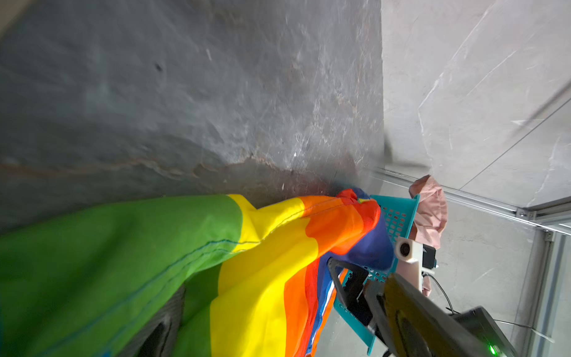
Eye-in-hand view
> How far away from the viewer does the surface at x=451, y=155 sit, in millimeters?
509
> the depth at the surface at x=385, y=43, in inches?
11.4
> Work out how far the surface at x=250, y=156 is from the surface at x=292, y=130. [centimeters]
4.3
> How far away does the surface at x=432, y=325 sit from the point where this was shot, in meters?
0.068
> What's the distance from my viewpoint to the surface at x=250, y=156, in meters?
0.116
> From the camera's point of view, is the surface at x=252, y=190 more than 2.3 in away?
yep
